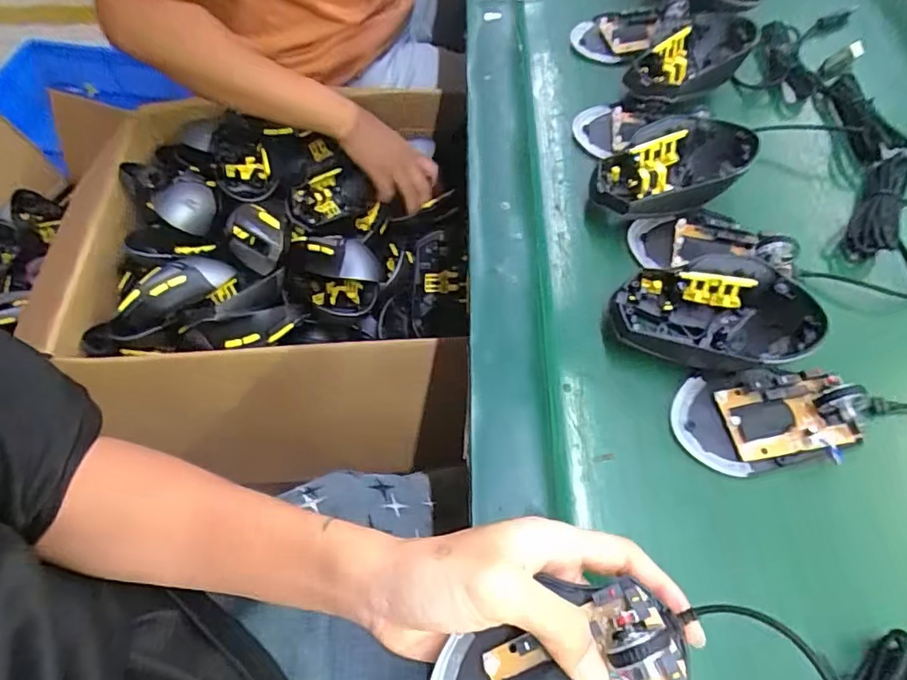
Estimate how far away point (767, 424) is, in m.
0.311
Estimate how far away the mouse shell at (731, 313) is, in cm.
35.2
